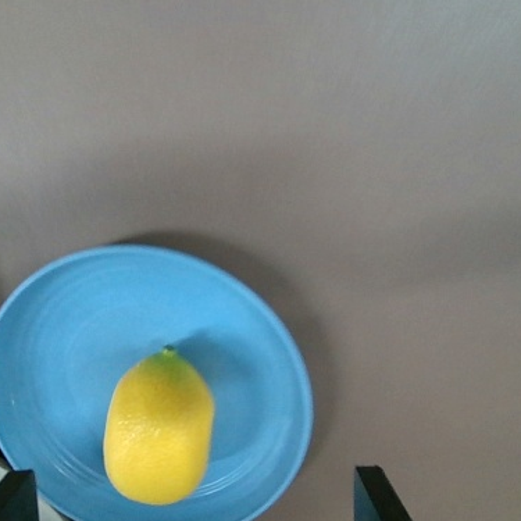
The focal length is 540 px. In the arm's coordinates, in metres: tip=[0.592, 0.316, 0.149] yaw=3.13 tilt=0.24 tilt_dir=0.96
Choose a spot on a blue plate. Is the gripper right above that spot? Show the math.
Blue plate: at (100, 309)
Going straight down, the gripper lands at: (246, 304)
Gap right in the image ≈ -0.089 m
Gap up in the image ≈ -0.008 m
Image right, in the arm's axes = (cos(yaw), sin(yaw)) = (cos(3.13), sin(3.13)) = (-1.000, 0.012)
Image up, in the arm's axes = (-sin(yaw), cos(yaw)) = (-0.012, -1.000)
Move = gap right × image right + gap up × image up = -0.089 × (-1.000, 0.012) + (-0.008) × (-0.012, -1.000) = (0.089, 0.007) m
Target = tip + move = (0.592, 0.316) + (0.089, 0.007) = (0.681, 0.323) m
Distance to move = √(0.089² + 0.007²) = 0.089 m
Lined up (within 0.02 m)? 0.089 ≥ 0.02, so no
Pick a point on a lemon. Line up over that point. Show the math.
Lemon: at (156, 441)
Going straight down, the gripper lands at: (246, 304)
Gap right in the image ≈ -0.042 m
Gap up in the image ≈ -0.059 m
Image right, in the arm's axes = (cos(yaw), sin(yaw)) = (cos(3.13), sin(3.13)) = (-1.000, 0.012)
Image up, in the arm's axes = (-sin(yaw), cos(yaw)) = (-0.012, -1.000)
Move = gap right × image right + gap up × image up = -0.042 × (-1.000, 0.012) + (-0.059) × (-0.012, -1.000) = (0.043, 0.058) m
Target = tip + move = (0.592, 0.316) + (0.043, 0.058) = (0.635, 0.374) m
Distance to move = √(0.043² + 0.058²) = 0.072 m
Lined up before moving (within 0.02 m)? 0.072 ≥ 0.02, so no
